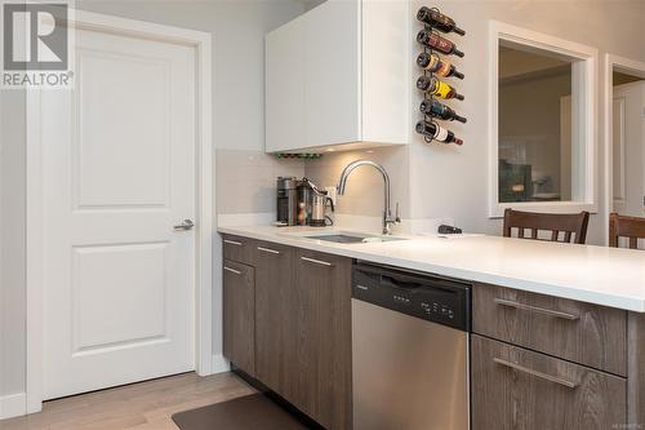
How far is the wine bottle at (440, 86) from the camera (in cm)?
250.2
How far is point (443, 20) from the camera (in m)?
2.496
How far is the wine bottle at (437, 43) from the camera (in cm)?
249.0
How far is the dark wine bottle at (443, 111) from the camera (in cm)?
252.1
